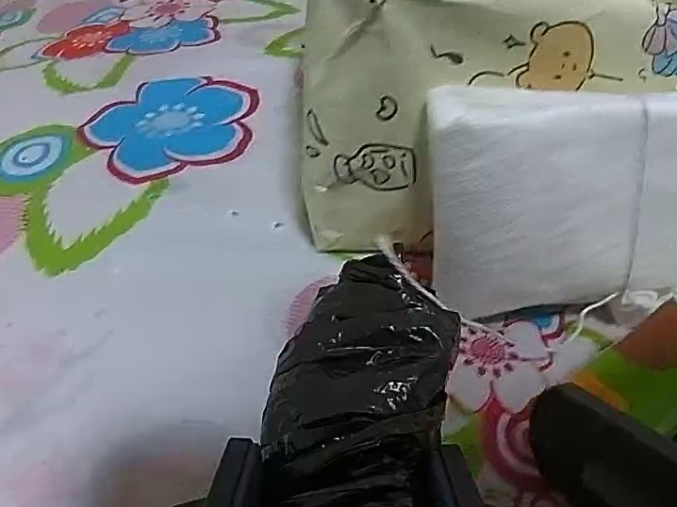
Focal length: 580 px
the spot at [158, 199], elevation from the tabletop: 0 mm
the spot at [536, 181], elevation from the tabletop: 55 mm
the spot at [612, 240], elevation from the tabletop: 39 mm
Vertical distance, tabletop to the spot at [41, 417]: 0 mm
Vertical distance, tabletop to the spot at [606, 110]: 75 mm
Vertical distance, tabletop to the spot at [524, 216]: 44 mm
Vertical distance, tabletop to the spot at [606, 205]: 50 mm
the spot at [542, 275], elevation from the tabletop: 25 mm
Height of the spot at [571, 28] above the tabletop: 90 mm
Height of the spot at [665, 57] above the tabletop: 87 mm
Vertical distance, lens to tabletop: 132 mm
